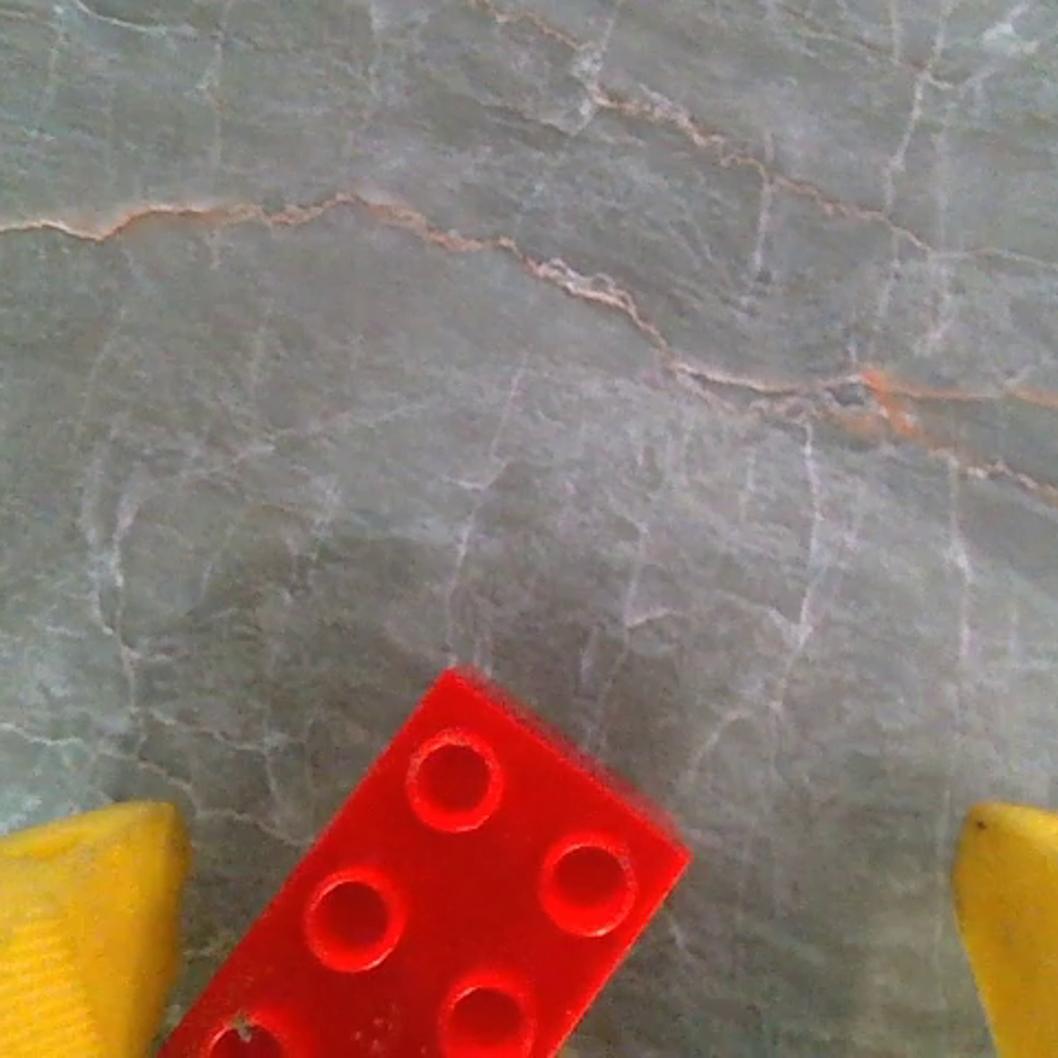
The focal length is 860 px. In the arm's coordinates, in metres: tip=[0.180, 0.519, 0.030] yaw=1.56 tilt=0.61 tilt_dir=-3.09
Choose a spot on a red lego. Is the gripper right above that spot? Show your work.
Red lego: pixel (470, 898)
Going straight down, the gripper lands at: (574, 845)
Gap right in the picture ~ -0.009 m
Gap up in the picture ~ -0.003 m
Picture right, in the arm's axes = (cos(yaw), sin(yaw)) = (cos(1.56), sin(1.56)) = (0.011, 1.000)
Picture up, in the arm's axes = (-sin(yaw), cos(yaw)) = (-1.000, 0.011)
Move = gap right * picture right + gap up * picture up = -0.009 * (0.011, 1.000) + (-0.003) * (-1.000, 0.011) = (0.003, -0.009) m
New position = tip + move = (0.180, 0.519) + (0.003, -0.009) = (0.183, 0.510) m
Length of the move = sqrt(0.003**2 + (-0.009)**2) = 0.009 m
Lined up (within 0.02 m)? 0.009 < 0.02, so yes
